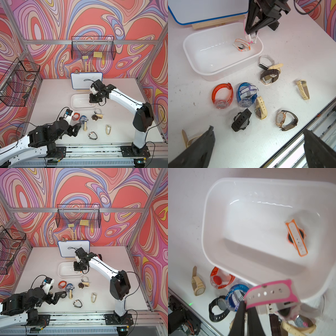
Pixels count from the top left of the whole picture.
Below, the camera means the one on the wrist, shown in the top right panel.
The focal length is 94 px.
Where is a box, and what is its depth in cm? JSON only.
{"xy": [186, 49], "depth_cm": 28.8}
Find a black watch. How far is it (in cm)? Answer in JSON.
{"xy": [241, 122], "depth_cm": 23.4}
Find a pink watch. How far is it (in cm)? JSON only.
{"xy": [250, 38], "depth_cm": 25.2}
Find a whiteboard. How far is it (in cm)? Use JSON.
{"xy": [204, 10], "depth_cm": 35.5}
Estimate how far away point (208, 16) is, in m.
0.378
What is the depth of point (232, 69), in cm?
30.7
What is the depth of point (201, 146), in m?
0.075
